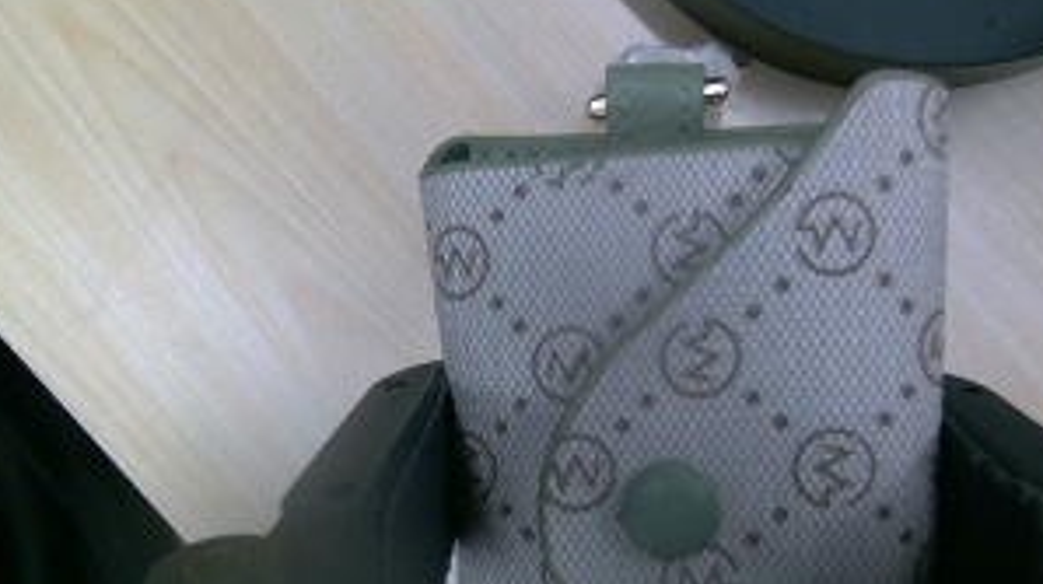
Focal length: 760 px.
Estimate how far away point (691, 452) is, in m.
0.079
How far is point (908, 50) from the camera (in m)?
0.157
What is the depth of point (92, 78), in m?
0.183
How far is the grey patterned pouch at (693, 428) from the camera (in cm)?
8.3
